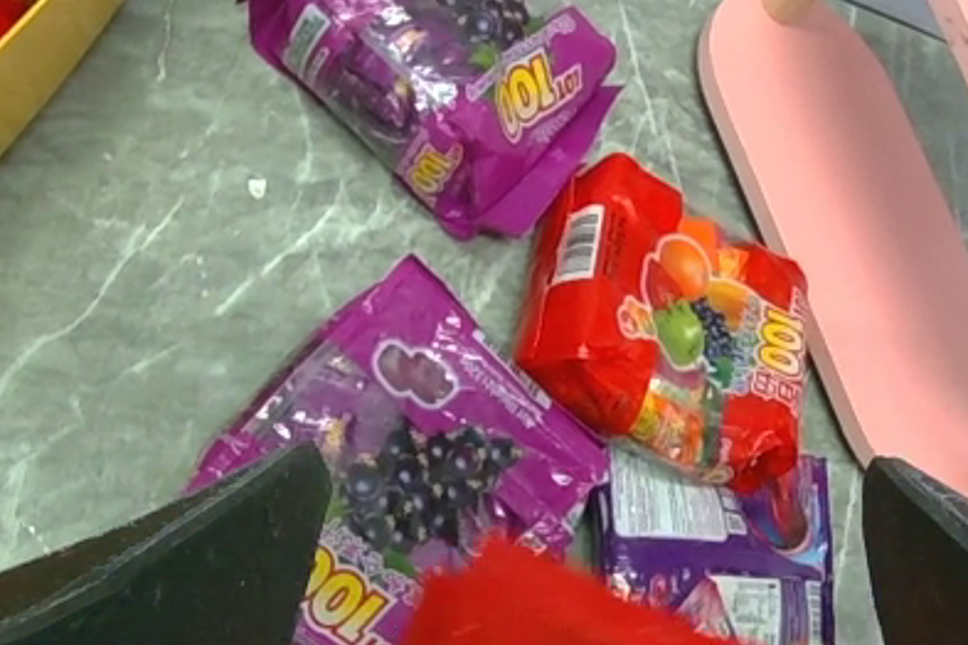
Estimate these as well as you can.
To place the red candy bag at 661,323 at the purple bag at 402,11, which direction across the image would it travel, left or right?

Left.

Compared to the red candy bag at 661,323, which way vertically is the purple bag at 402,11 in the image, down or up?

Up.

Does the red candy bag at 661,323 have a width above 300 mm? Answer yes or no.

No.

